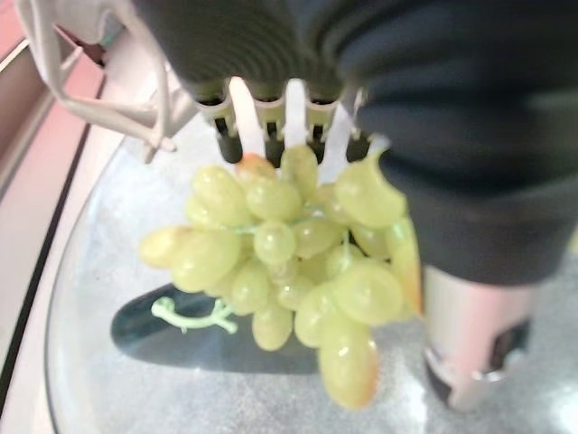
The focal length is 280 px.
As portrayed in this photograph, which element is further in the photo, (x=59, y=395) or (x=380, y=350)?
(x=59, y=395)

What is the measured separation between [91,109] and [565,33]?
0.375m

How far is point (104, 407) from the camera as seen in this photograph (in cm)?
19.9

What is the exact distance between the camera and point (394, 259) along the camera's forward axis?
123 millimetres

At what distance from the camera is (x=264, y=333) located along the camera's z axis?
0.143 metres

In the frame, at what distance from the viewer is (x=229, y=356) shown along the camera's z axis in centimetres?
19.2

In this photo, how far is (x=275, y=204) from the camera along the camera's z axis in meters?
0.128

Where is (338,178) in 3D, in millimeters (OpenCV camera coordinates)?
(19, -26, 125)

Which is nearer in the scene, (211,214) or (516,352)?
(516,352)

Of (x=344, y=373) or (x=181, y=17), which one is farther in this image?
(x=344, y=373)

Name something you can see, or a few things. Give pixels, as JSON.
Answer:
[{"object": "grapes", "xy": [289, 262]}]

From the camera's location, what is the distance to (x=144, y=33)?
0.952 feet

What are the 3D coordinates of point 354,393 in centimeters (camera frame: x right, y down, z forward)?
(2.2, 6.1, 10.8)

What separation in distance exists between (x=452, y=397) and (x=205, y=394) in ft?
0.479

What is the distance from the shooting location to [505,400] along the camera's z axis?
0.120m

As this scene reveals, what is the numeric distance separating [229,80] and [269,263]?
0.238 ft

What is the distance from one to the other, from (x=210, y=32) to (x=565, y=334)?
0.552 feet

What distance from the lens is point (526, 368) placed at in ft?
0.400
